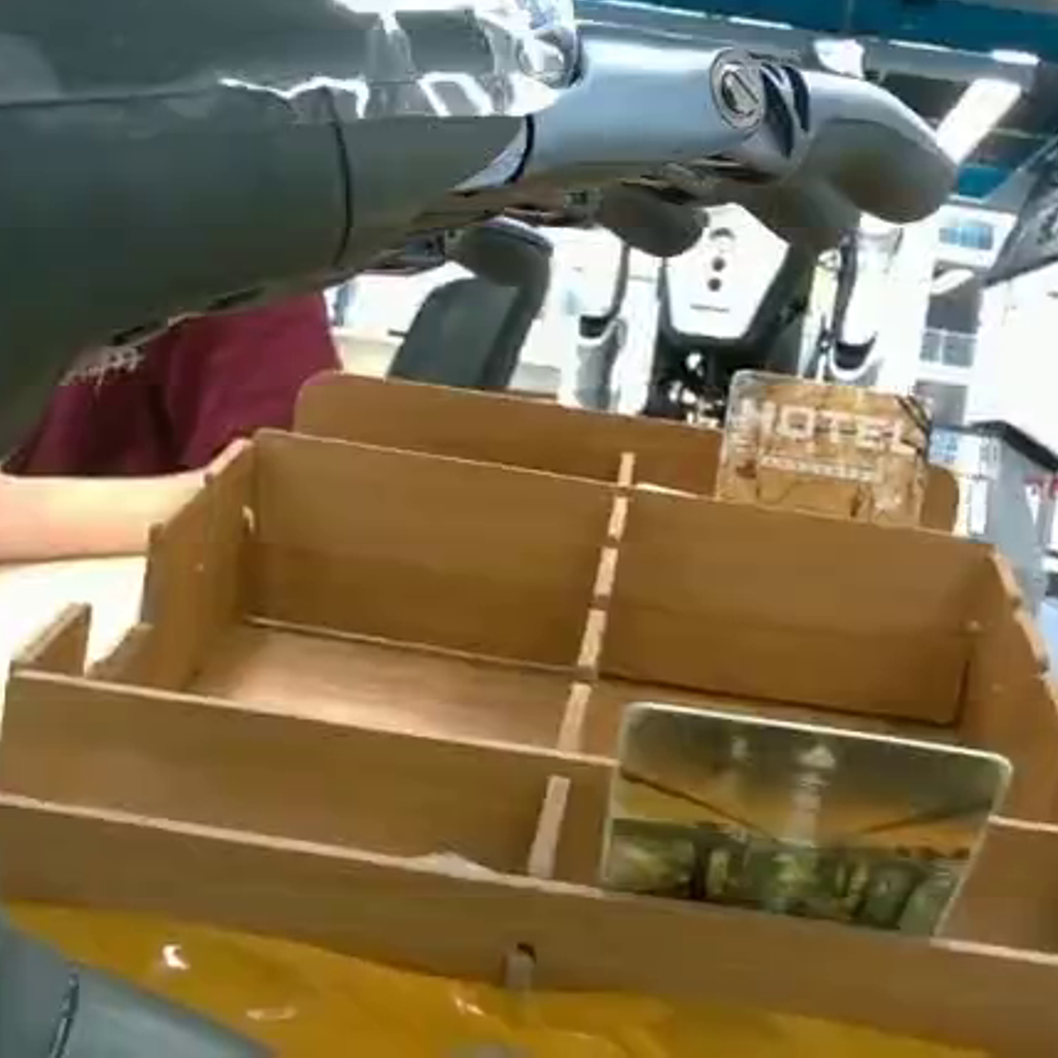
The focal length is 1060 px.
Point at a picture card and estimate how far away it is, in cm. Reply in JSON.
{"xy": [804, 812], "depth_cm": 13.0}
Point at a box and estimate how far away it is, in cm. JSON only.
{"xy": [359, 542], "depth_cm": 24.1}
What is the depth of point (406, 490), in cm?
23.9
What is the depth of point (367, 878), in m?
0.136
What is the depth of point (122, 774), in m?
0.158
